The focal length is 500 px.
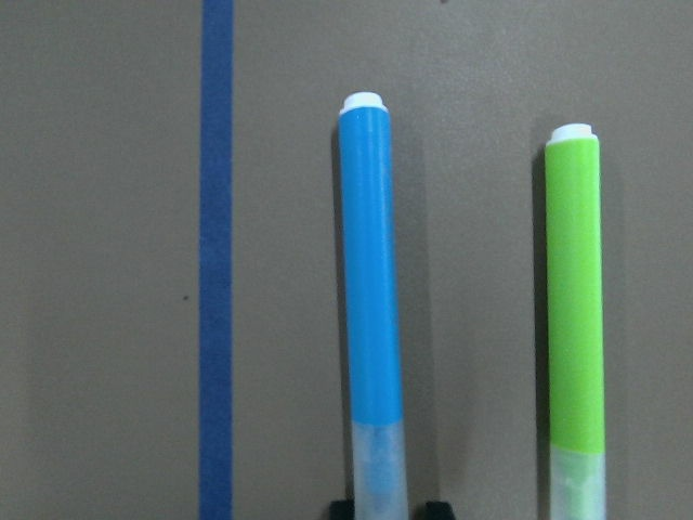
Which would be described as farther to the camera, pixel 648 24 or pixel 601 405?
pixel 648 24

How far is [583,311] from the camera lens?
147 mm

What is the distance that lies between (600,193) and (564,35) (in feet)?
0.18

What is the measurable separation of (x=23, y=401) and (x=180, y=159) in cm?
8.7

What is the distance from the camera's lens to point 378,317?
0.473 feet

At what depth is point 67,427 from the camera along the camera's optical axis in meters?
0.15

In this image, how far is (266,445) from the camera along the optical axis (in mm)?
152

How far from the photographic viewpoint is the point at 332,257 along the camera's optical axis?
0.16 meters

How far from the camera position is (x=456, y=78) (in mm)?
164

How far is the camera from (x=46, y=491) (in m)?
0.15

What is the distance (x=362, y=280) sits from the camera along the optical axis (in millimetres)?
146

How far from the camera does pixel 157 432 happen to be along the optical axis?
15.1cm

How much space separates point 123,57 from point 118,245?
0.06m

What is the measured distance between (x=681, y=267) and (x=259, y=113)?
145 mm

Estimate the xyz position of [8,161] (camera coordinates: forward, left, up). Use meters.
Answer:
(0.156, 0.106, 0.030)

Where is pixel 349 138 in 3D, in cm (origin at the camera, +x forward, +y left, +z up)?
(14.9, -0.1, 3.6)

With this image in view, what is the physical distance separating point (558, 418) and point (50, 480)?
0.15 metres

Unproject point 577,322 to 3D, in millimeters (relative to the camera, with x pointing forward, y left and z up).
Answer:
(147, -68, -19)

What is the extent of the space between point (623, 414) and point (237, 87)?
0.528 feet
